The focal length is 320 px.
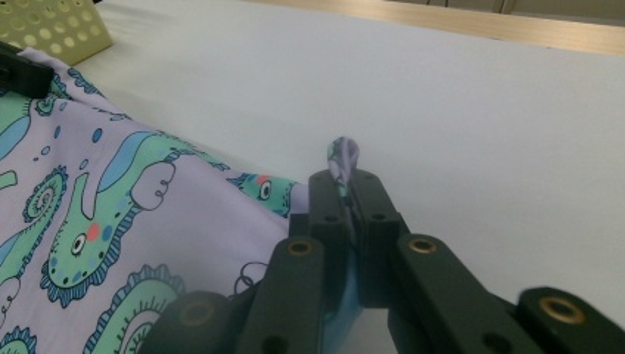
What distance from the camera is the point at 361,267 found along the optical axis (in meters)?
0.08

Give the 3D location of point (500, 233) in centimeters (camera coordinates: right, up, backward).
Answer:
(9.7, -3.0, -16.4)

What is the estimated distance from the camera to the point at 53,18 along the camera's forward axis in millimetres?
320

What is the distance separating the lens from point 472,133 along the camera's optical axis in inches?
8.41

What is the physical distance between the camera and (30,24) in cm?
30.7

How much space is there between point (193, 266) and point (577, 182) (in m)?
0.20

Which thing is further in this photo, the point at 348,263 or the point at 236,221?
the point at 236,221

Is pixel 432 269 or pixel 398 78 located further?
pixel 398 78

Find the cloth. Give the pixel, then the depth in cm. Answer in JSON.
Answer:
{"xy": [133, 214], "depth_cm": 12.4}

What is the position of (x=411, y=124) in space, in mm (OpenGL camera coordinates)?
(71, 36, -226)

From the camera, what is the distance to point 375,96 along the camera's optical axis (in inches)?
9.91

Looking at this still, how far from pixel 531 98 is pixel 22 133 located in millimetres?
344

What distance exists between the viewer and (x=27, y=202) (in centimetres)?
17.1

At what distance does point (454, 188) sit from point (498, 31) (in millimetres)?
246

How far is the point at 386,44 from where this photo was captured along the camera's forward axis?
30.1 centimetres

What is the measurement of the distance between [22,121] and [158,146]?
0.14 m

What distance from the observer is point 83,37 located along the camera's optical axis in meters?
0.35

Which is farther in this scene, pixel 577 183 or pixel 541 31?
pixel 541 31
